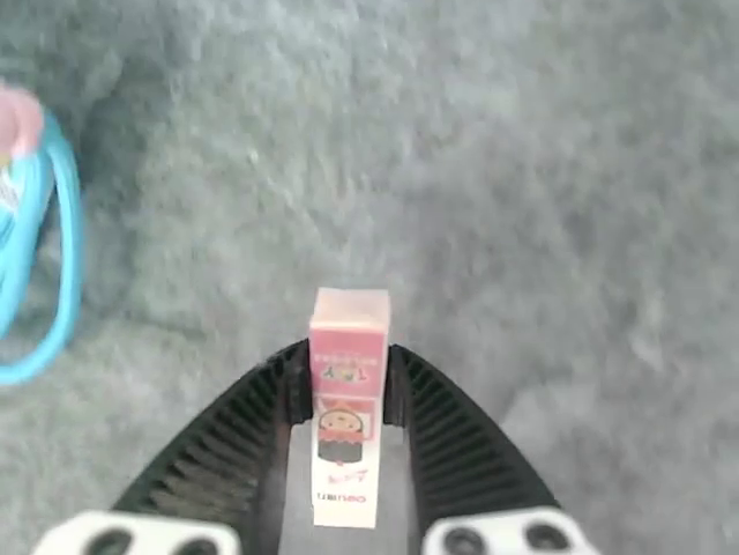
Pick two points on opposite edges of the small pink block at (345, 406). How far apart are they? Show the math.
True size ≈ 1.7 cm
Endpoints: (313, 405), (381, 409)
Size in the image = sqrt((381 - 313)^2 + (409 - 405)^2) = 68 px
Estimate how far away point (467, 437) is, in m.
0.100
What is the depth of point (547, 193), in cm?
17.1
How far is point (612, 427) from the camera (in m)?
0.187
